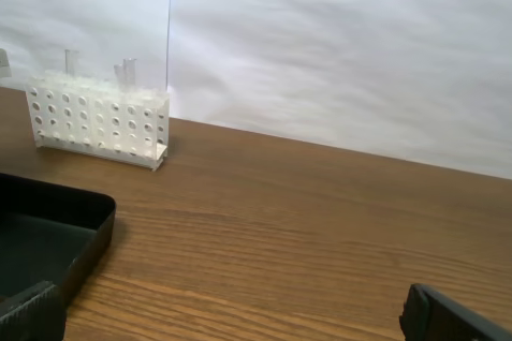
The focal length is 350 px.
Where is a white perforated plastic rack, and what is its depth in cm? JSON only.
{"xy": [97, 118], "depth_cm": 46.4}
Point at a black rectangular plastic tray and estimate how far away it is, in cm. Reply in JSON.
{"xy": [17, 232], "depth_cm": 35.0}
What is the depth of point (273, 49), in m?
0.556
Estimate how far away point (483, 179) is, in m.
0.603
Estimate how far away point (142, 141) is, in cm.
47.1
